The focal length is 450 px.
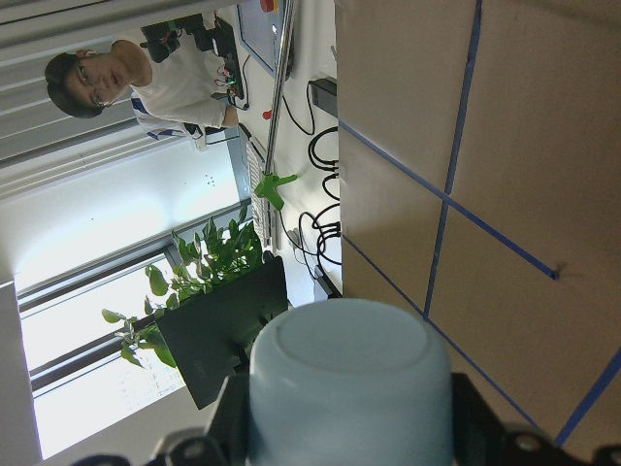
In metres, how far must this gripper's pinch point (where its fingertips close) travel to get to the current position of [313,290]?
1.187

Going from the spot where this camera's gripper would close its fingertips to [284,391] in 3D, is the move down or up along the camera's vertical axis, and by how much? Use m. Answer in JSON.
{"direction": "up", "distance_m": 0.018}

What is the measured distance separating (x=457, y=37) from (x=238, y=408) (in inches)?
16.94

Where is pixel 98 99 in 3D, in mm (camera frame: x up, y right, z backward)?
(409, -656, -1382)

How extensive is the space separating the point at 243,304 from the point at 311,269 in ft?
1.009

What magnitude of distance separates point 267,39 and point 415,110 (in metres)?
0.511

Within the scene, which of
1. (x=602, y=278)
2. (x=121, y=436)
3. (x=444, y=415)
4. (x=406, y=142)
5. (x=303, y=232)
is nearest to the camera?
(x=444, y=415)

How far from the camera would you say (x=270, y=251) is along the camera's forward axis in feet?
5.388

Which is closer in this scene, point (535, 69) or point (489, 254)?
point (535, 69)

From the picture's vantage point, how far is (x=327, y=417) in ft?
0.348

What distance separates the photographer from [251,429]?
12.9cm

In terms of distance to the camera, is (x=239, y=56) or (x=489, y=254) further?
(x=239, y=56)

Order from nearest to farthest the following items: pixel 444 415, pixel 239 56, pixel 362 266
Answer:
pixel 444 415, pixel 362 266, pixel 239 56

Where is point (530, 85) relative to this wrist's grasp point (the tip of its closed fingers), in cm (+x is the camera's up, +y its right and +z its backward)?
(18.7, 18.0, -23.6)

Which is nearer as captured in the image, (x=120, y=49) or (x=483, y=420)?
(x=483, y=420)

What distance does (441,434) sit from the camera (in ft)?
0.388

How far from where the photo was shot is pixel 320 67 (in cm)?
83.6

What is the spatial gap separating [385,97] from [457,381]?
494 millimetres

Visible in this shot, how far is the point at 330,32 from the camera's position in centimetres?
76.4

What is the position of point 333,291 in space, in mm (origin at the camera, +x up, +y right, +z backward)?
(-158, 56, -1214)

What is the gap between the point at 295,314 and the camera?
143 mm

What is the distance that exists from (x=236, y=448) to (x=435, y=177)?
19.17 inches

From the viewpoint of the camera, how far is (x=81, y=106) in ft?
4.462

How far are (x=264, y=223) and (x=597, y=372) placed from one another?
1.103 m

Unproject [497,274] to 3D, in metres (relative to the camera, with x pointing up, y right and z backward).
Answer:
(-0.049, 0.218, -0.533)

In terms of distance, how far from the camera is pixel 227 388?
14.1 cm

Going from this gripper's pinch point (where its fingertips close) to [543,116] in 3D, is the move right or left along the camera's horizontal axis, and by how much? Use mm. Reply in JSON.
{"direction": "right", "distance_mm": 192}
